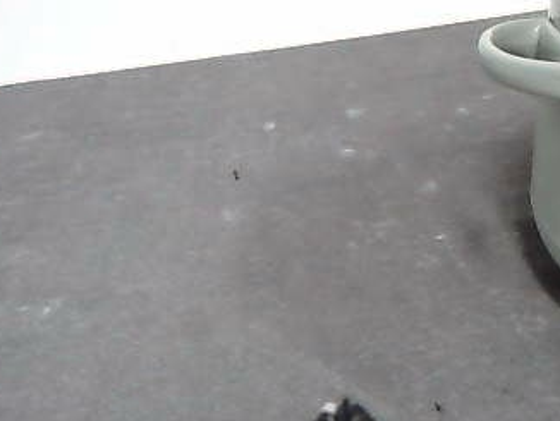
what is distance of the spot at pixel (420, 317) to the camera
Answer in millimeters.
Around 351 mm.
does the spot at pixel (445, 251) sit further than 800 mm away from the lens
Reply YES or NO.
NO
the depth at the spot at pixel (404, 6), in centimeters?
Somewhere near 77.7 cm.
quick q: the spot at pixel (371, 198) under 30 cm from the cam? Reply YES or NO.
NO
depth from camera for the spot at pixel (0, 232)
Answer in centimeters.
I'd say 48.2 cm.
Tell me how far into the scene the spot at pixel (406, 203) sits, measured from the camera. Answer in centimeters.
About 45.3 cm from the camera.
